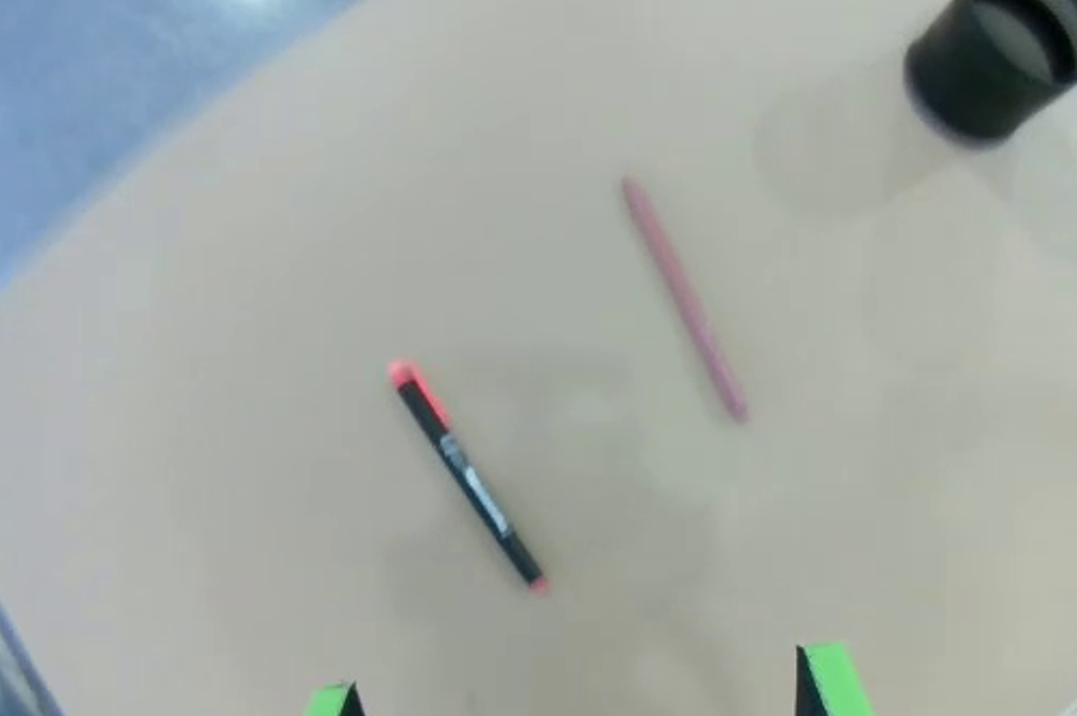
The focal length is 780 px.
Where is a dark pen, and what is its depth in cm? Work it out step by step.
Position in the image: (465, 475)
Edge pixels: (394, 363), (541, 583)
Span in the image = sqrt((541 - 394)^2 + (583 - 363)^2) = 265 px
Actual span ≈ 13.7 cm
Depth = focal length * actual span / span in the image = 780 * 13.7 / 265 = 40.3 cm
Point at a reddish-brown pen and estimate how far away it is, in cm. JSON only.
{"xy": [687, 298], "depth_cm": 39.8}
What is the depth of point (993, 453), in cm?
39.7
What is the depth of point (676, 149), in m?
0.400
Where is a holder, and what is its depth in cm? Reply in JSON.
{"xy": [1002, 46], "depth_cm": 30.0}
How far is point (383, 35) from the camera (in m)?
0.404
